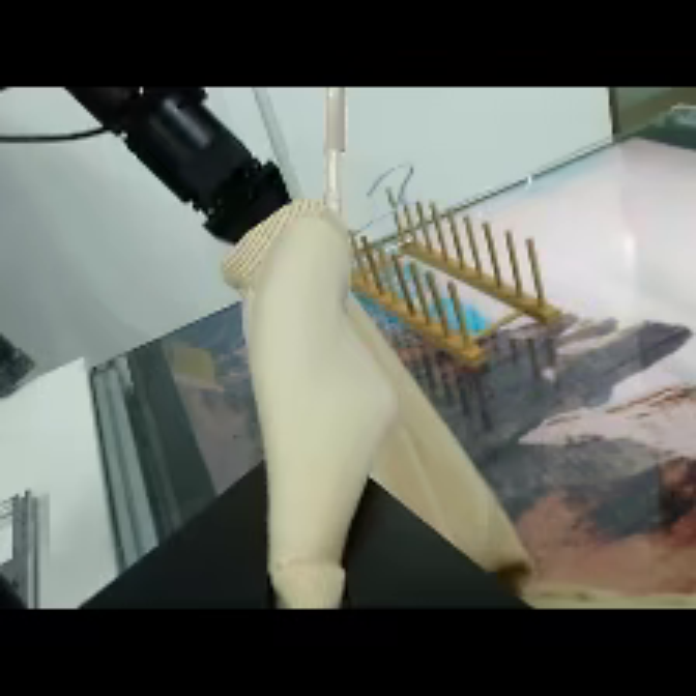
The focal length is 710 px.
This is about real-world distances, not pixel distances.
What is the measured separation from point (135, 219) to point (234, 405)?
431 millimetres

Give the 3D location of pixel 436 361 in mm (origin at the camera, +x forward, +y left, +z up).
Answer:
(842, -159, 31)

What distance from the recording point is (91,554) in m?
0.718

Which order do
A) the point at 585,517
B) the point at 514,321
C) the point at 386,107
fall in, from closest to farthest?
the point at 585,517 → the point at 514,321 → the point at 386,107

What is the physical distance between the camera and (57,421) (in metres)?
1.002

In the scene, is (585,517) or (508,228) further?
(508,228)

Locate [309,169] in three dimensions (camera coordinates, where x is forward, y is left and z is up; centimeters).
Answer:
(122.8, -1.2, 37.9)

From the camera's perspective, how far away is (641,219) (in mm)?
998

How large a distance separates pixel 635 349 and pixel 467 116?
2.116ft

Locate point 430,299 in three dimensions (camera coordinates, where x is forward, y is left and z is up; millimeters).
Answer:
(988, -178, 123)

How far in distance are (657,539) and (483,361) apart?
1.042 feet

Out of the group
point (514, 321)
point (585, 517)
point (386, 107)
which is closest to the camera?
point (585, 517)

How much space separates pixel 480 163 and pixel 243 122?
1.397 ft

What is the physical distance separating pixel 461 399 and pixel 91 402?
0.536m

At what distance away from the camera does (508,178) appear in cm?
129.2

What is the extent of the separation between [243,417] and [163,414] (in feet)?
0.426

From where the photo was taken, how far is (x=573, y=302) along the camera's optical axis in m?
0.863

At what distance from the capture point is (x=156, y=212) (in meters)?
1.146

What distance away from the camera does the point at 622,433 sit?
25.30 inches

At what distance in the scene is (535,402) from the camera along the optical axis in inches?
28.32

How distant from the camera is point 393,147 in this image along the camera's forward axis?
1.223 meters

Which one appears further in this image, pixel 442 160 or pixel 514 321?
pixel 442 160
